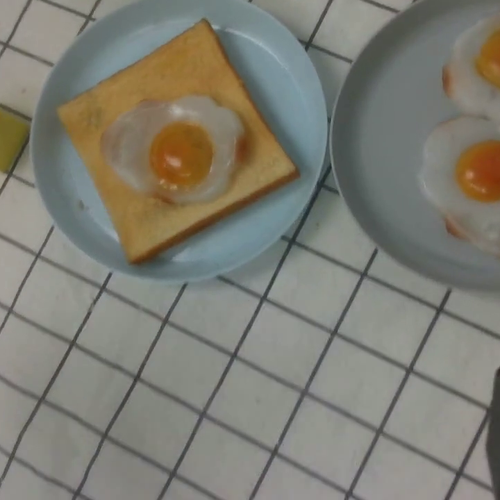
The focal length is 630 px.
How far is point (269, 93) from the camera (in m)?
0.40
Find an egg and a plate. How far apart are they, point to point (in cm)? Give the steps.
Egg: pixel (173, 148), depth ~ 37.2 cm
Plate: pixel (70, 194), depth ~ 40.8 cm
Offset across the image ~ 7.7 cm
Depth offset = 40.8 - 37.2 = 3.6 cm
Total distance = sqrt(offset across the image**2 + depth offset**2) = sqrt(7.7**2 + 3.6**2) = 8.5 cm
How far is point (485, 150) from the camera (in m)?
0.36
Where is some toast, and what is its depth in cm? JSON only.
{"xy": [154, 221], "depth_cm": 37.9}
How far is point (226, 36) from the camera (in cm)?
40.3
